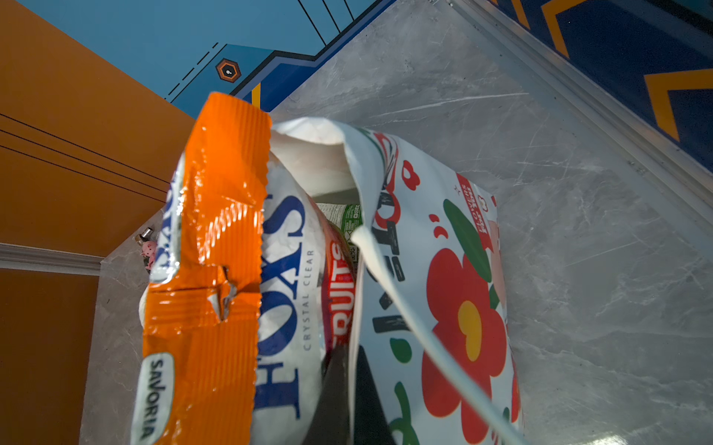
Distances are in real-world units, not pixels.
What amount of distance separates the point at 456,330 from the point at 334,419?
0.12 meters

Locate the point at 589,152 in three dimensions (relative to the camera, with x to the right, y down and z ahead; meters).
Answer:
(0.274, -0.067, 0.284)

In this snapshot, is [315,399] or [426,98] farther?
[426,98]

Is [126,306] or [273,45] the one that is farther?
[126,306]

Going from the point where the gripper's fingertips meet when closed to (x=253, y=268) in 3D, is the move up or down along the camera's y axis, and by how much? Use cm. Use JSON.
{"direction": "up", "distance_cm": 3.4}

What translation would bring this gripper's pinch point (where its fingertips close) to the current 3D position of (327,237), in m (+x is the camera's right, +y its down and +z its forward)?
(-0.007, -0.042, 0.008)

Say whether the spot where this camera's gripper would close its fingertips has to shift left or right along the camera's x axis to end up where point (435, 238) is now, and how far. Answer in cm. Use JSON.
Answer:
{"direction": "right", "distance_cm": 5.7}

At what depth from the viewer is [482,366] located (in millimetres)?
165

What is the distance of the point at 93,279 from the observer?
2.458 ft

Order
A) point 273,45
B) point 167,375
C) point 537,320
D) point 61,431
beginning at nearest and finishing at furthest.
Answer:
point 167,375 → point 537,320 → point 273,45 → point 61,431

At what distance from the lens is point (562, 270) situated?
0.27 meters

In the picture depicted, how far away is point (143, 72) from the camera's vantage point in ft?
1.53

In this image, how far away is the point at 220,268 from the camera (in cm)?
7.7

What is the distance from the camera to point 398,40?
46.8 cm

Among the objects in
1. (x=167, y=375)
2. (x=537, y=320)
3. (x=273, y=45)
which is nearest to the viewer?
(x=167, y=375)

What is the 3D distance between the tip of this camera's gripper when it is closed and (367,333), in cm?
1.2

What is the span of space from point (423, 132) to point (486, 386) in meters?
0.32

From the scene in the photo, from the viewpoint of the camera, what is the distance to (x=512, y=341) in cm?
26.9

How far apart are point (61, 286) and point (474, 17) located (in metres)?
1.16

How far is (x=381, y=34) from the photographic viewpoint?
493 mm

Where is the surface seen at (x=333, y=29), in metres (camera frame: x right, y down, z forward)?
(-0.031, -0.363, 0.522)

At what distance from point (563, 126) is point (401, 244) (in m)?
0.31

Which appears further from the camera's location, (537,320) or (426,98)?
(426,98)

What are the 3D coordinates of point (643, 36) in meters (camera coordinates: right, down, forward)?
(0.312, -0.176, 0.264)

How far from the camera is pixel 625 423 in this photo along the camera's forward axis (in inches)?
8.59

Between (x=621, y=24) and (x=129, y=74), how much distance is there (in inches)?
28.79

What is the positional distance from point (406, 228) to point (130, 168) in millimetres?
733
